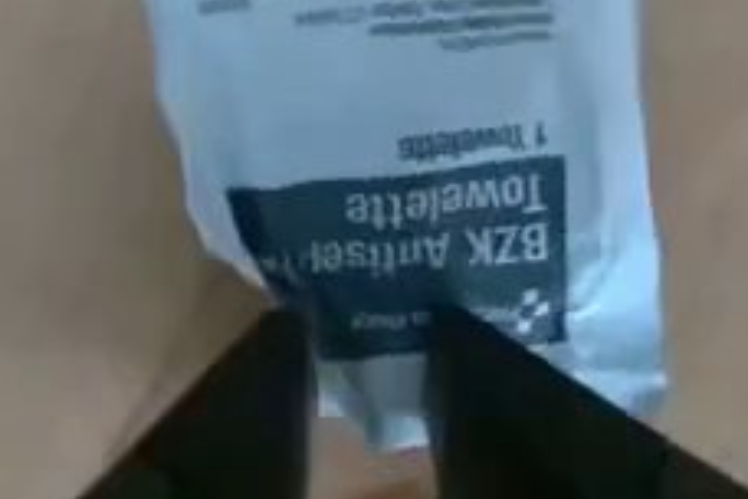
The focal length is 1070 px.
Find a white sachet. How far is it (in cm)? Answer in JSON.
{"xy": [421, 142], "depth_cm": 9.2}
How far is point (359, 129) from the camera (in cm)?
9.2
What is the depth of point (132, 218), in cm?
10.1
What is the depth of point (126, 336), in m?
0.102
